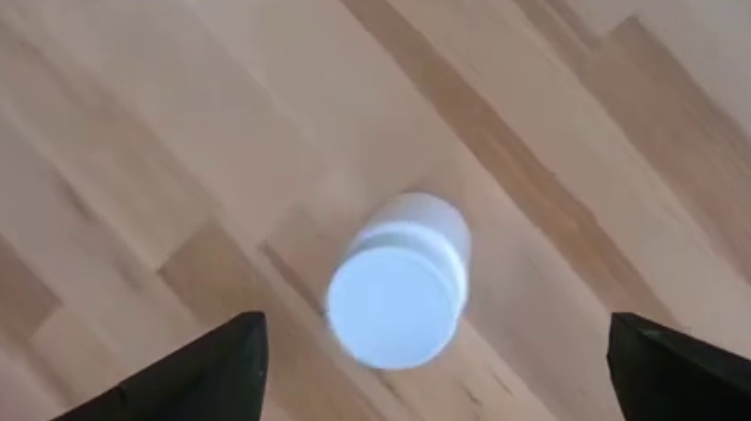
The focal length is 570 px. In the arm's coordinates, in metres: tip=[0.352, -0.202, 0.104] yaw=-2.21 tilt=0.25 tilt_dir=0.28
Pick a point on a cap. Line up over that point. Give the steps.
Cap: at (432, 335)
Spot straight below the gripper: (467, 266)
Offset right in the image ~ -0.008 m
Offset up in the image ~ -0.017 m
Image right, in the arm's axes = (cos(yaw), sin(yaw)) = (cos(-2.21), sin(-2.21)) = (-0.597, -0.803)
Image up, in the arm's axes = (-sin(yaw), cos(yaw)) = (0.803, -0.597)
Move = offset right * image right + offset up * image up = -0.008 * (-0.597, -0.803) + (-0.017) * (0.803, -0.597) = (-0.009, 0.017) m
New position = tip + move = (0.352, -0.202) + (-0.009, 0.017) = (0.343, -0.185) m
Length of the move = sqrt((-0.009)**2 + 0.017**2) = 0.019 m
Already lined up (within 0.02 m)? 0.019 < 0.02, so yes
